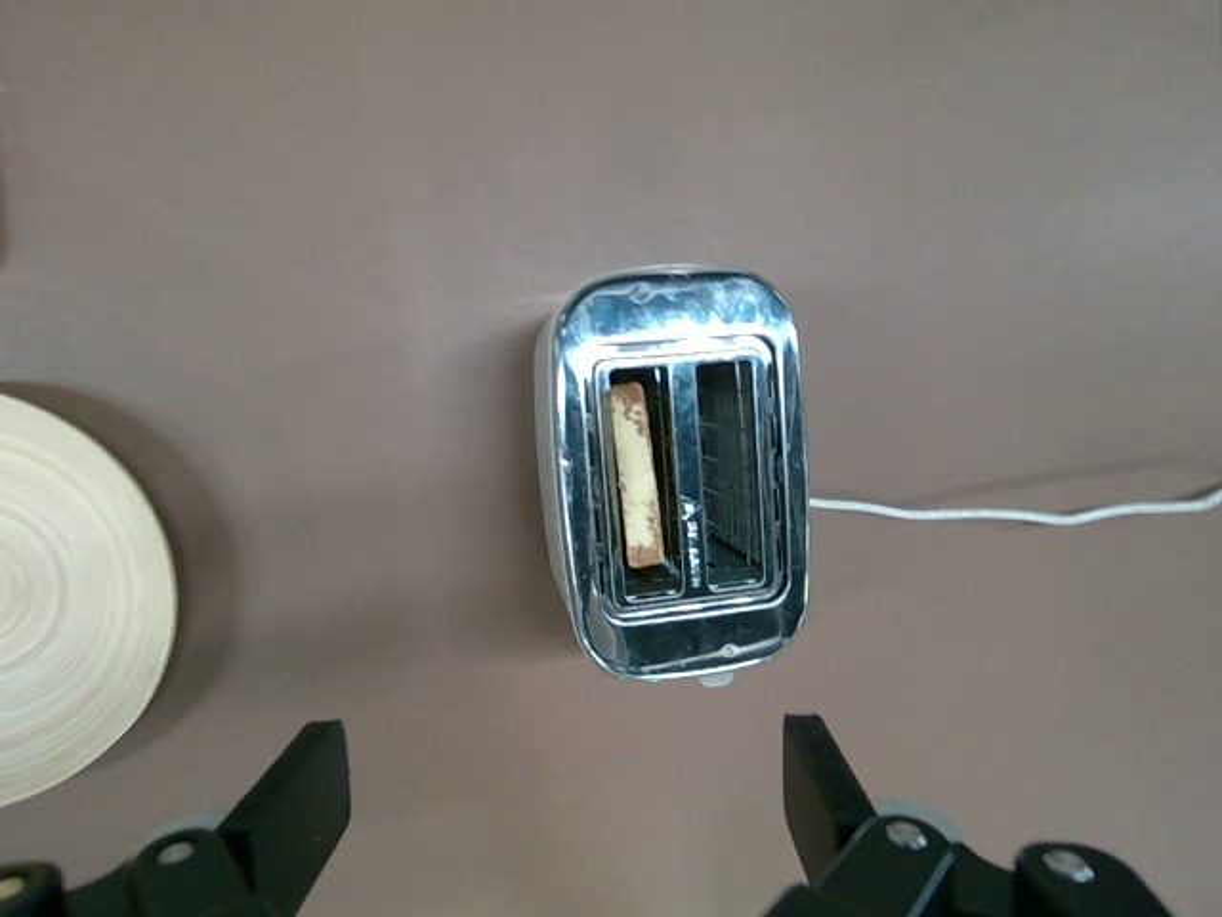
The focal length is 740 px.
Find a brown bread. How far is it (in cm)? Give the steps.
Location: (634, 480)
Endpoints: (626, 385), (647, 567)
Apparent size = √((647 - 626)² + (567 - 385)²) = 183 px
True size ≈ 11.2 cm
Distance = focal length × true size / apparent size = 740 × 11.2 / 183 = 45.3 cm
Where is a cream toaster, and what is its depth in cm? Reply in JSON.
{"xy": [673, 321], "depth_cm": 43.2}
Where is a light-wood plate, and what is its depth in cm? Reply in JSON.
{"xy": [58, 595], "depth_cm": 52.0}
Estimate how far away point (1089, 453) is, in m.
0.696
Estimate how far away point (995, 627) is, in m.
0.697
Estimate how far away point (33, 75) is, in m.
0.521
